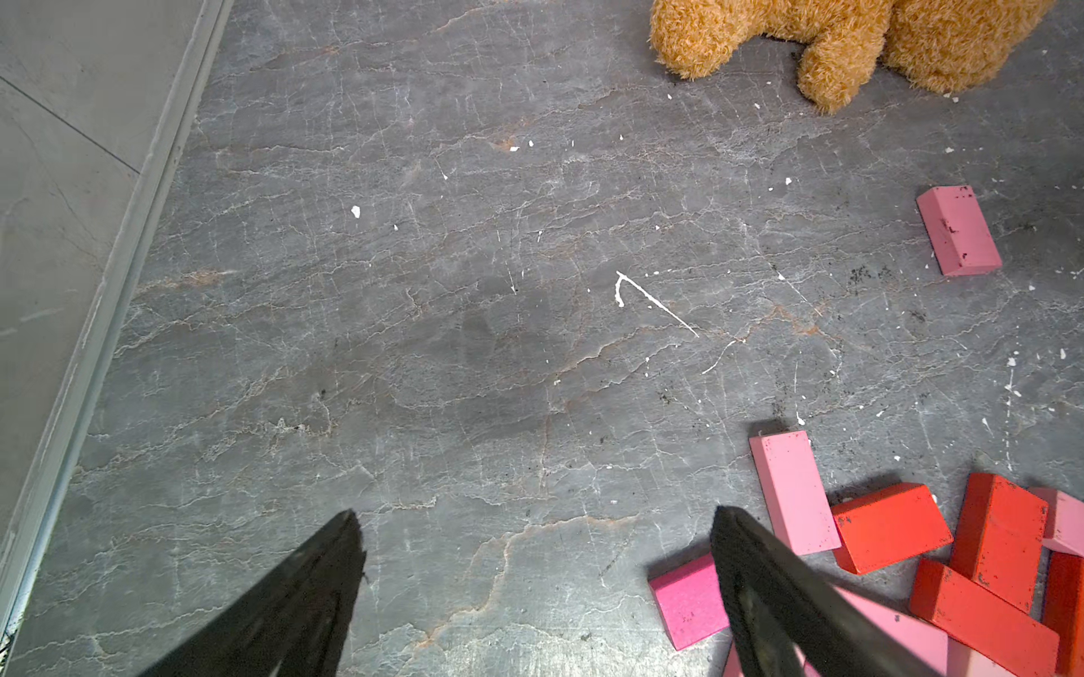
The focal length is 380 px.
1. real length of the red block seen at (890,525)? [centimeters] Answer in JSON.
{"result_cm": 5.9}
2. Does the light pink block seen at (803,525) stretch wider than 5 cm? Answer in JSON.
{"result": false}
